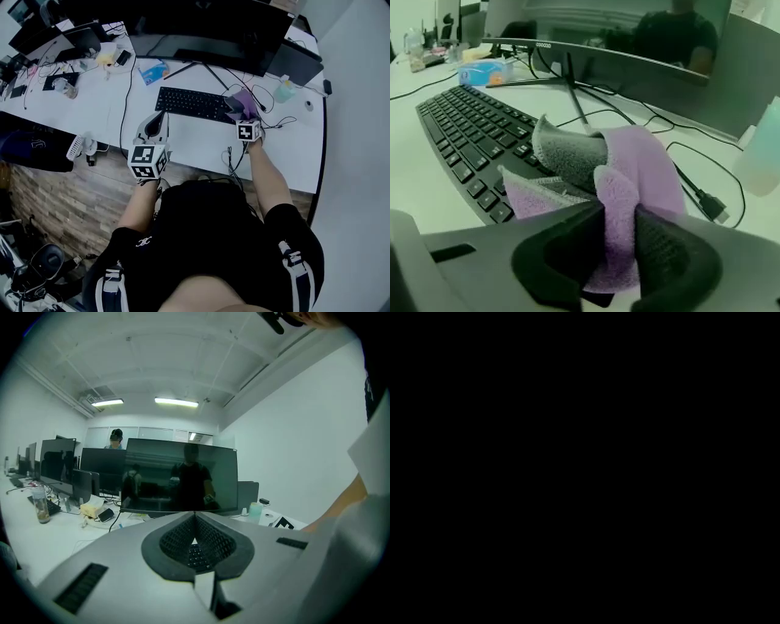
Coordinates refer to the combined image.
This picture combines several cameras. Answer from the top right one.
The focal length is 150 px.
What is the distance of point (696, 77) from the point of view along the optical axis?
0.164m

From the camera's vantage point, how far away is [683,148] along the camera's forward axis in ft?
0.797

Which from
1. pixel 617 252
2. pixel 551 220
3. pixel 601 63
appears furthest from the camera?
pixel 601 63

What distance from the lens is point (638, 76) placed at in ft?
1.051

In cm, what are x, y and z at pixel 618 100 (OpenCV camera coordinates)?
(8.2, -13.9, 37.2)

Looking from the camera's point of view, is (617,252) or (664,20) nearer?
(617,252)

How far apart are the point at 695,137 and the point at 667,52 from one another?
186 mm

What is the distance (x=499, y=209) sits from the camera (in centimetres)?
12.9

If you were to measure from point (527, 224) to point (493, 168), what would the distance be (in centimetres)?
10.7

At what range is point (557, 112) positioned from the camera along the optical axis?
0.308 m

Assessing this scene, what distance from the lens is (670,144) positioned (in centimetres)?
24.8

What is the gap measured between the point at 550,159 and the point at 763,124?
282 mm

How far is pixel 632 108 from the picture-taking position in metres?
0.347

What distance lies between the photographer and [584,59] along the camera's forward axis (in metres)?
0.382

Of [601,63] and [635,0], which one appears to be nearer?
[635,0]

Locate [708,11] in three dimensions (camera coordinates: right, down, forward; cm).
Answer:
(16.0, -19.5, 11.2)

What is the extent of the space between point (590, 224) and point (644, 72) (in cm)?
34.0
